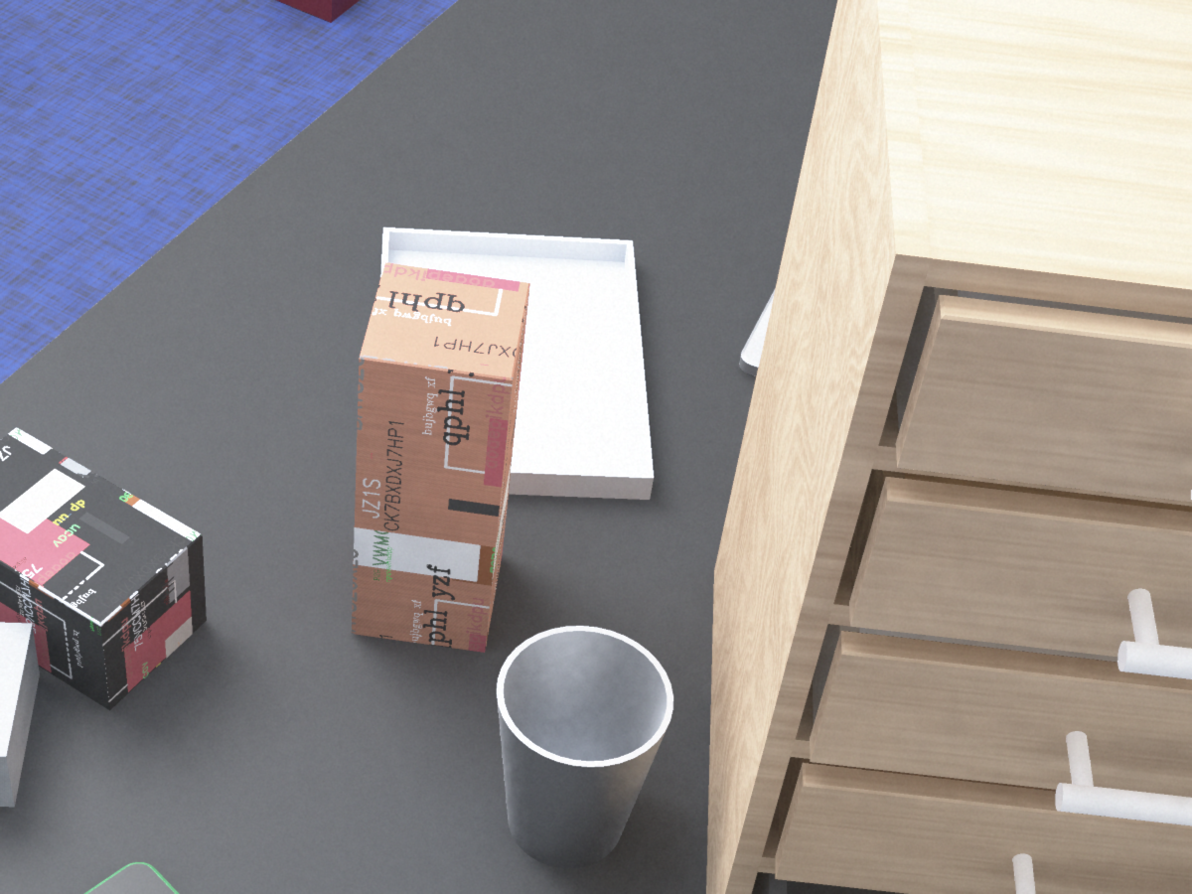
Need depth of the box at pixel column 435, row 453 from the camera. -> That's 97.7 centimetres.
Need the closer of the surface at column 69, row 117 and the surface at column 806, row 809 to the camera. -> The surface at column 806, row 809 is closest.
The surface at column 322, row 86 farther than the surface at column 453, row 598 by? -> The surface at column 322, row 86 is farther by 169.1 centimetres.
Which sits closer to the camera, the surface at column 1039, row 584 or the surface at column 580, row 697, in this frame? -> Looks like the surface at column 1039, row 584.
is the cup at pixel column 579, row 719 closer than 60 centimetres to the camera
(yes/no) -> No.
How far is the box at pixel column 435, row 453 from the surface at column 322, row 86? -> Roughly 185.4 centimetres in a straight line.
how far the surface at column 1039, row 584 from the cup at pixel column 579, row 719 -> 32.6 centimetres or so.
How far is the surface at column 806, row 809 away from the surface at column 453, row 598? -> About 27.3 centimetres apart.
